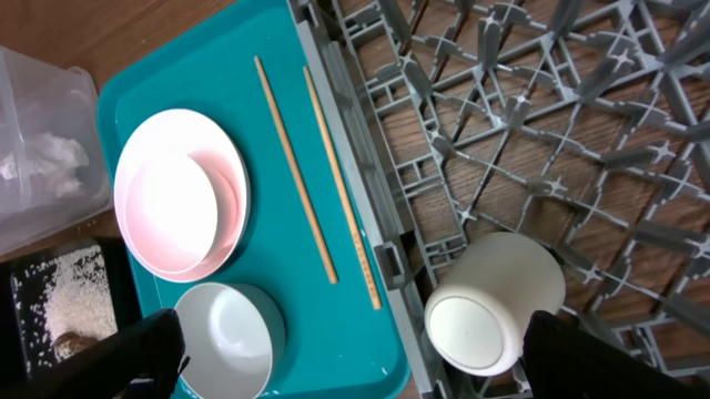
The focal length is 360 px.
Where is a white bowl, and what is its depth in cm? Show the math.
Pixel: (169, 232)
Edge pixels: (169, 156), (169, 273)
Size in the image = 273 − 156 = 117 px
True size ≈ 12.5 cm
Depth = focal length × true size / size in the image = 360 × 12.5 / 117 = 38.5 cm
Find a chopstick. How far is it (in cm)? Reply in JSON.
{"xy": [260, 68], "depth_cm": 36.6}
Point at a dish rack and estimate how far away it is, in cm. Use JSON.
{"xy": [506, 79], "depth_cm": 28.4}
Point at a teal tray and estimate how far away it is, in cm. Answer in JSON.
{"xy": [344, 361], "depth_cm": 34.6}
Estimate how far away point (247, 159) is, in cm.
37.8
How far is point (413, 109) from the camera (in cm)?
31.9
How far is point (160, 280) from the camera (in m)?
0.425
